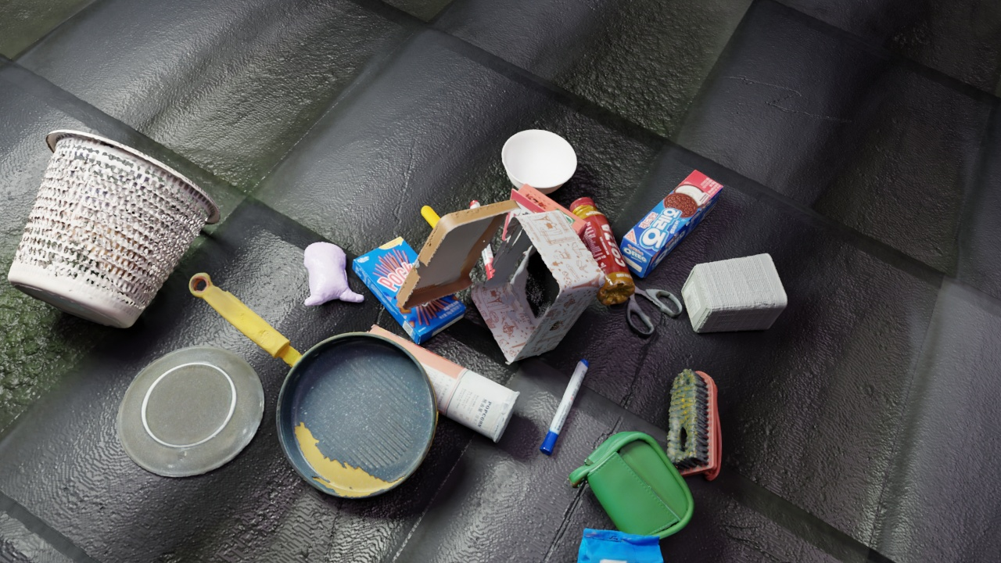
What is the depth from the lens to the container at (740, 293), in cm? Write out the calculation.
Opposite edges: (681, 295), (787, 295)
Physical size parallel to the image plane ≈ 15.4 cm
Apparent size = 787 - 681 = 106 px
Focal length ≈ 720 px
Distance = focal length * physical size / apparent size = 720 * 15.4 / 106 = 104.6 cm
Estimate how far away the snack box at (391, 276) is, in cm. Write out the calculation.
Opposite edges: (374, 248), (444, 329)
Physical size parallel to the image plane ≈ 15.2 cm
Apparent size = sqrt((444 - 374)^2 + (329 - 248)^2) = 107 px
Distance = focal length * physical size / apparent size = 720 * 15.2 / 107 = 102.3 cm
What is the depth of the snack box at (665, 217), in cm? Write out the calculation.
Opposite edges: (626, 264), (712, 179)
Physical size parallel to the image plane ≈ 18.8 cm
Apparent size = sqrt((712 - 626)^2 + (264 - 179)^2) = 121 px
Distance = focal length * physical size / apparent size = 720 * 18.8 / 121 = 111.9 cm
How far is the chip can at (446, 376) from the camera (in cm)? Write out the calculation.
Opposite edges: (369, 330), (516, 400)
Physical size parallel to the image plane ≈ 21.2 cm
Apparent size = sqrt((516 - 369)^2 + (400 - 330)^2) = 163 px
Distance = focal length * physical size / apparent size = 720 * 21.2 / 163 = 93.6 cm
